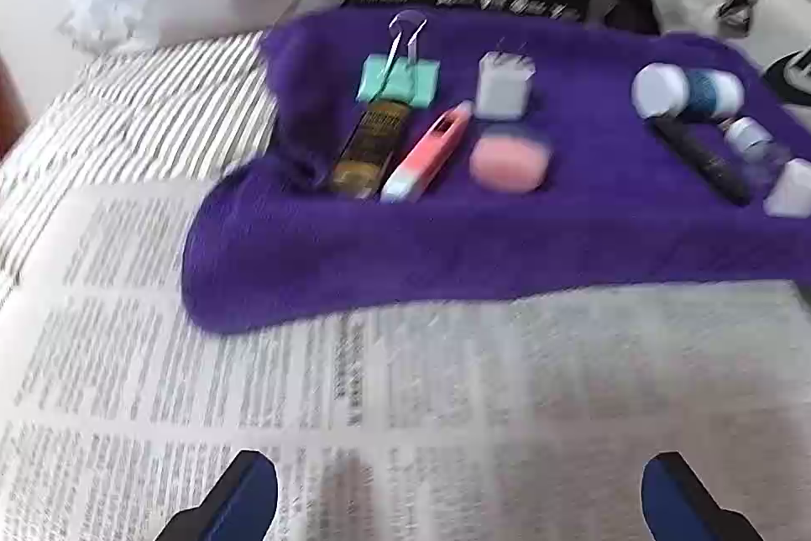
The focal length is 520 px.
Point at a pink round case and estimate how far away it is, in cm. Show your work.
Position in the image: (508, 161)
Edges: (469, 157), (546, 170)
Apparent size = sqrt((546 - 469)**2 + (170 - 157)**2) = 78 px
Real size ~ 3.5 cm
Depth = focal length * real size / apparent size = 520 * 3.5 / 78 = 23.3 cm
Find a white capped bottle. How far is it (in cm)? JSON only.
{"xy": [796, 186], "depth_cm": 23.8}
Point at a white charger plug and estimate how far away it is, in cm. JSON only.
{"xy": [504, 86], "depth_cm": 26.0}
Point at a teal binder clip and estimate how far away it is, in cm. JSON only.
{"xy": [397, 80], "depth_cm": 26.4}
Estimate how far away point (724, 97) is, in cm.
29.6
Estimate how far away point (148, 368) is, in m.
0.156
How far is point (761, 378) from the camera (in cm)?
18.8
